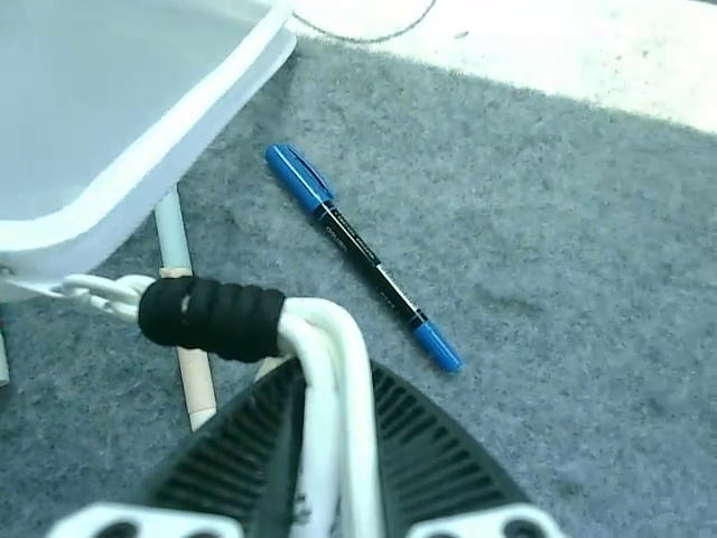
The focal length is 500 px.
Not the pixel distance, the real one: how far is the point at column 558, row 194 from the point at column 638, row 56?
4.1 inches.
Roughly how far is the point at column 74, row 464 from the point at column 468, row 91 in the actual scene?
10.3 inches.
How far do you reckon the point at column 482, row 136 is from the point at column 472, row 86?
1.2 inches.
is the point at column 482, row 136 closer than 20 inches to the camera
Yes.
What's the z-distance of the point at column 468, row 91 from the camera?
11.0 inches.
the camera and the point at column 294, row 108 less than 8 inches apart?
No.
